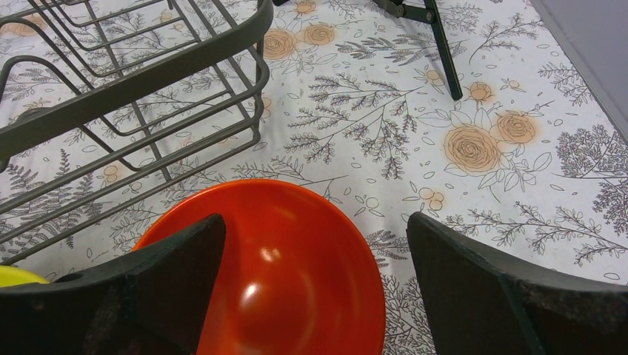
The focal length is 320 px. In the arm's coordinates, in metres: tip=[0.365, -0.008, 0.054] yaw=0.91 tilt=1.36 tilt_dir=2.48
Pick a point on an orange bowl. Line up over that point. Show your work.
Orange bowl: at (296, 274)
Going straight down, the gripper lands at: (315, 220)
Error right in the image: about -0.010 m
Error up in the image: about -0.018 m
Image right, in the arm's axes = (cos(yaw), sin(yaw)) = (cos(0.91), sin(0.91)) = (0.614, 0.790)
Image up, in the arm's axes = (-sin(yaw), cos(yaw)) = (-0.790, 0.614)
Move = error right * image right + error up * image up = -0.010 * (0.614, 0.790) + (-0.018) * (-0.790, 0.614) = (0.008, -0.019) m
Target = tip + move = (0.365, -0.008) + (0.008, -0.019) = (0.373, -0.027) m
Length of the move = sqrt(0.008^2 + (-0.019)^2) = 0.021 m
Lined up before the move (within 0.02 m)? 0.021 >= 0.02, so no
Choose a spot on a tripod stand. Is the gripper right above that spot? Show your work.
Tripod stand: at (441, 51)
Going straight down, the gripper lands at: (315, 220)
Error right in the image: about 0.095 m
Error up in the image: about 0.145 m
Image right, in the arm's axes = (cos(yaw), sin(yaw)) = (cos(0.91), sin(0.91)) = (0.614, 0.790)
Image up, in the arm's axes = (-sin(yaw), cos(yaw)) = (-0.790, 0.614)
Move = error right * image right + error up * image up = 0.095 * (0.614, 0.790) + 0.145 * (-0.790, 0.614) = (-0.056, 0.164) m
Target = tip + move = (0.365, -0.008) + (-0.056, 0.164) = (0.309, 0.156) m
Length of the move = sqrt((-0.056)^2 + 0.164^2) = 0.173 m
Lined up (within 0.02 m)? 0.173 >= 0.02, so no
